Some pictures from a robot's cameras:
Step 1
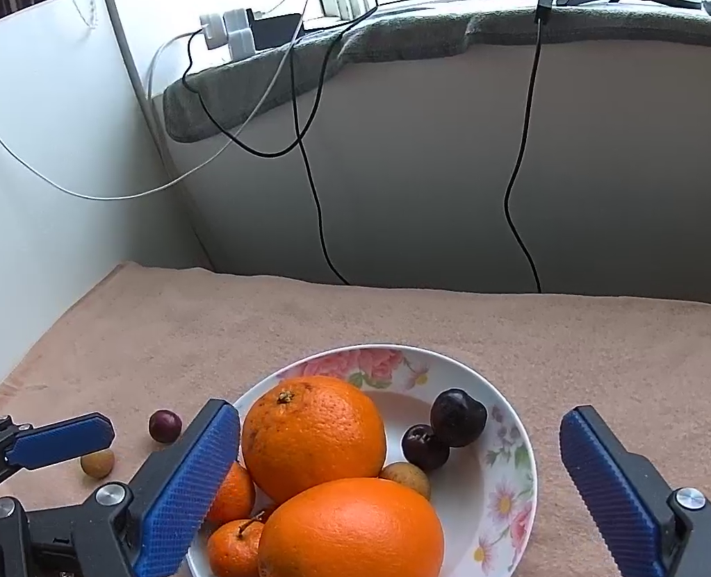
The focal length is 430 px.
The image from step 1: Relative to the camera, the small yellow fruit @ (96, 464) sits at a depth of 253 millimetres.
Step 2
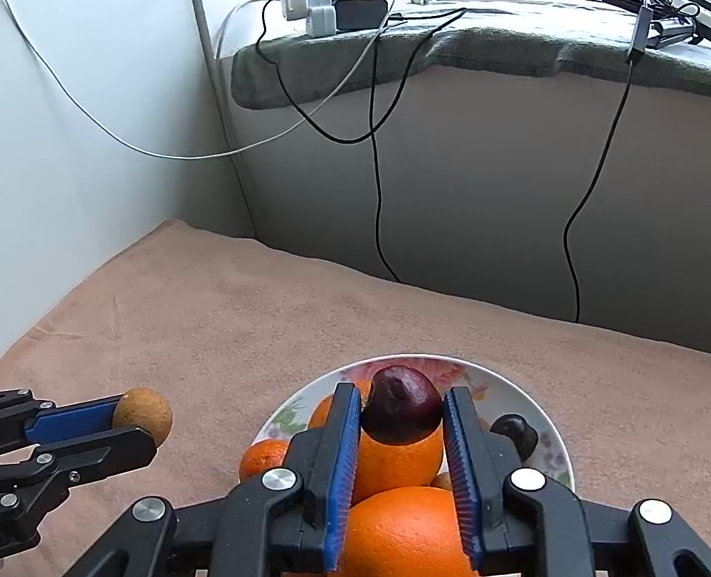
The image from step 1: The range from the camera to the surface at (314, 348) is 310 millimetres.
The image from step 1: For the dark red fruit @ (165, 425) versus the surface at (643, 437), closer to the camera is the surface at (643, 437).
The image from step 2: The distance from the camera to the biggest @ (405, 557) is 135 millimetres.
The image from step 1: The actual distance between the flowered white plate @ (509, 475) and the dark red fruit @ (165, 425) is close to 225 millimetres.
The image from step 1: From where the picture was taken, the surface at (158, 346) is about 365 millimetres away.
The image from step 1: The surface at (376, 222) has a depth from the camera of 472 millimetres.
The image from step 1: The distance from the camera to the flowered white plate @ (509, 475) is 171 millimetres.
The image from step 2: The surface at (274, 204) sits 623 millimetres from the camera.
